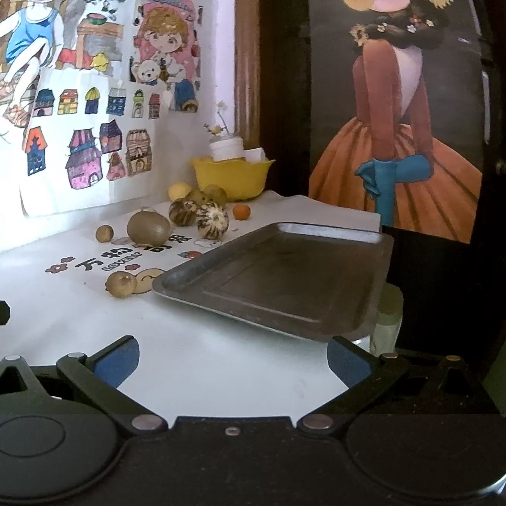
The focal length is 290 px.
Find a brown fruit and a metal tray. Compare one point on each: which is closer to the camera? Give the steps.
Brown fruit: at (120, 285), depth: about 25.9 cm
Metal tray: at (310, 281), depth: about 30.3 cm
Compare the depths: 25.9 < 30.3
Closer: brown fruit
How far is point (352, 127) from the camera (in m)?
0.802
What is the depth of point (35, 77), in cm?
31.4
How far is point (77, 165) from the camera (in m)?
0.448
